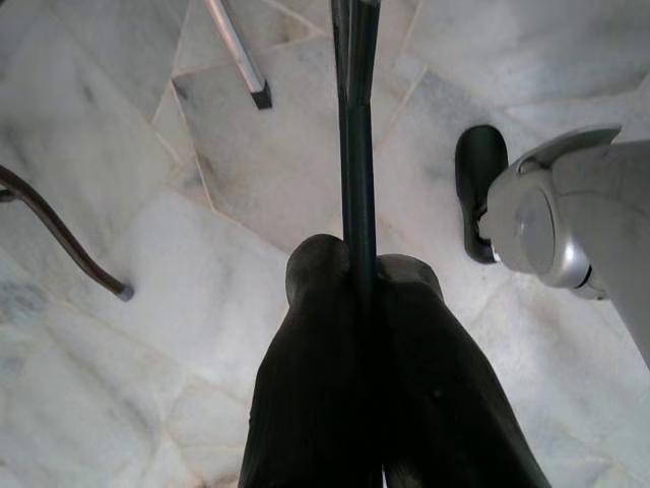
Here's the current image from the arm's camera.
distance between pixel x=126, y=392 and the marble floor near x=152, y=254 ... 28.0 centimetres.
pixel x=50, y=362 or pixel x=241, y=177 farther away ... Pixel x=50, y=362.
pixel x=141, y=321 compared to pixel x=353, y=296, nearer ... Pixel x=353, y=296.
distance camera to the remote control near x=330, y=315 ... Not in the image.
